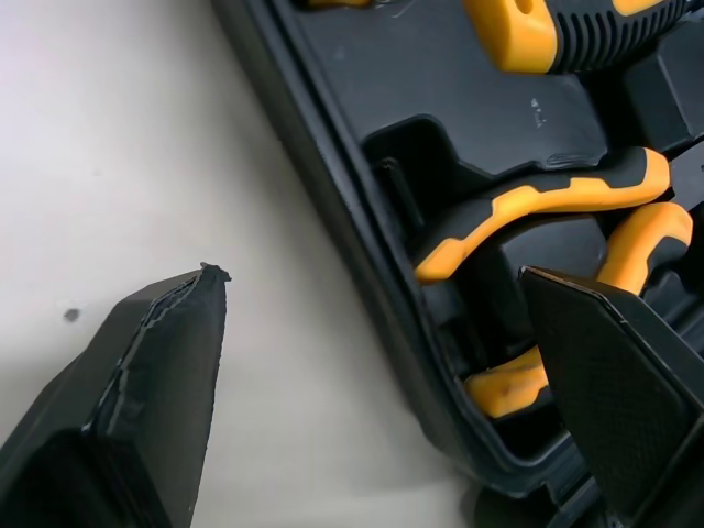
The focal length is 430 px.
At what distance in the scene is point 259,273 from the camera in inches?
4.22

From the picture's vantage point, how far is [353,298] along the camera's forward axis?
0.386 ft

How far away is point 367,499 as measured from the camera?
0.118m

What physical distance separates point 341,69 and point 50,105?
64 millimetres

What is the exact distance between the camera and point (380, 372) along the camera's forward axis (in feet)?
0.395

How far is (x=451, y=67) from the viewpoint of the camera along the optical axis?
0.356ft

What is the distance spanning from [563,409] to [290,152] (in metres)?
0.083

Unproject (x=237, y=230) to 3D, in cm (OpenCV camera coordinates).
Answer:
(-2.8, -0.8, 10.6)

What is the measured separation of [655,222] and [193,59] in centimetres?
13.5

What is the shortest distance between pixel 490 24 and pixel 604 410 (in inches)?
3.85

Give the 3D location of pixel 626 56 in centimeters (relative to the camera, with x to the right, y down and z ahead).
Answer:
(8.7, -6.5, 13.5)

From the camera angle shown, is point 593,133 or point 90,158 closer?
point 90,158

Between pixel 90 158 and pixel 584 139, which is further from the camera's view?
pixel 584 139

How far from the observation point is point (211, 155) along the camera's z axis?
0.345 ft

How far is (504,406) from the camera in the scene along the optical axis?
10.2 centimetres

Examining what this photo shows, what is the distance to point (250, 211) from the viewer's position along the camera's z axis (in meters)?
0.108

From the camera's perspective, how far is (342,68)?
9.5cm

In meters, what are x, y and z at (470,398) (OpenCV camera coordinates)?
(0.028, 0.032, 0.101)

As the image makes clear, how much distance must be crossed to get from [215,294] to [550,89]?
107 millimetres
